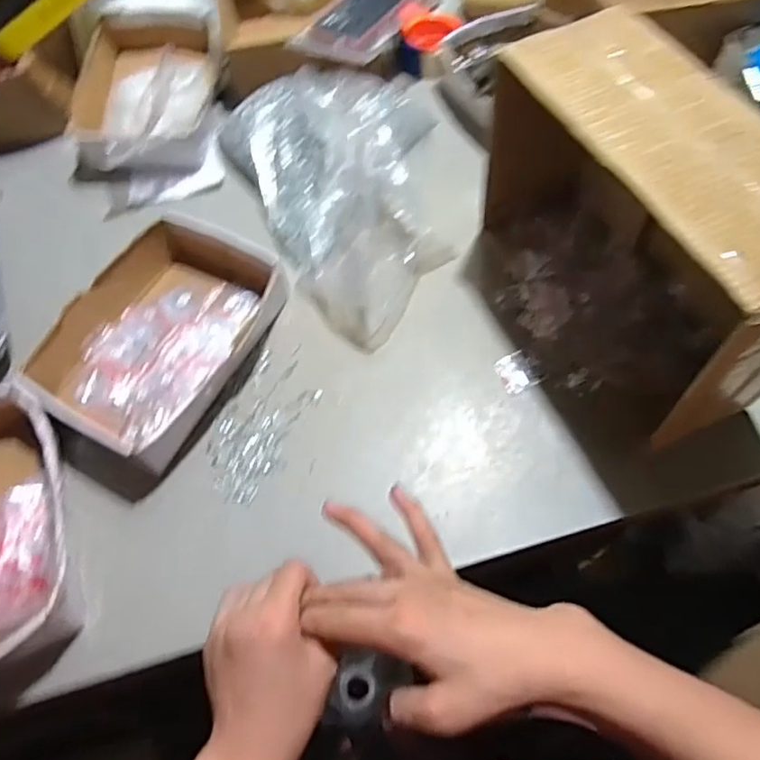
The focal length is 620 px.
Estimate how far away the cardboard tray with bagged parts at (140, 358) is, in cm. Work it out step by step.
Endpoints: (237, 240), (71, 466)
Actual span ≈ 29.1 cm
Apparent span = √((237 − 71)² + (466 − 240)²) = 280 px
Distance = focal length × actual span ÷ apparent span = 620 × 29.1 ÷ 280 = 64.4 cm
